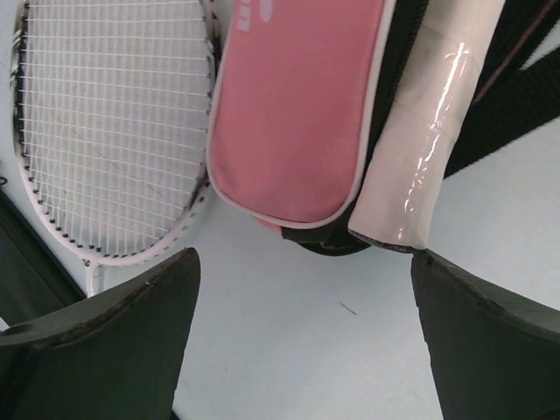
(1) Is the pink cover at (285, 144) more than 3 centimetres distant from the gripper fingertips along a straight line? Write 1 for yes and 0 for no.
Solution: 1
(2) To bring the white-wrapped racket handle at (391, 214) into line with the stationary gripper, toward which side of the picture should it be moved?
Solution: left
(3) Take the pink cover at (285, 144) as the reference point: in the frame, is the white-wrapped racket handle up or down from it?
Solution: down
